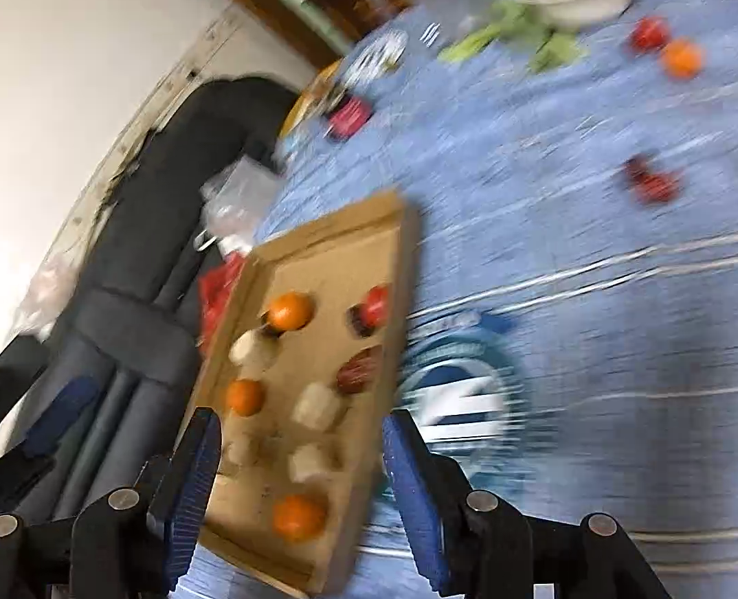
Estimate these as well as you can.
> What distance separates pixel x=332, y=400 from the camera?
About 28.7 centimetres.
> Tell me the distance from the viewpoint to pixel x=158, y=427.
The depth is 102.0 centimetres.
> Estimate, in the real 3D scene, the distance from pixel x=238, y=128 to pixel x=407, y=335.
~116.6 centimetres
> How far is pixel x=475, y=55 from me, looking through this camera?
I'd say 42.2 centimetres.
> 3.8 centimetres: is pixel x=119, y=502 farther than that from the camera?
yes
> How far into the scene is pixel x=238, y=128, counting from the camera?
The depth is 121.8 centimetres.
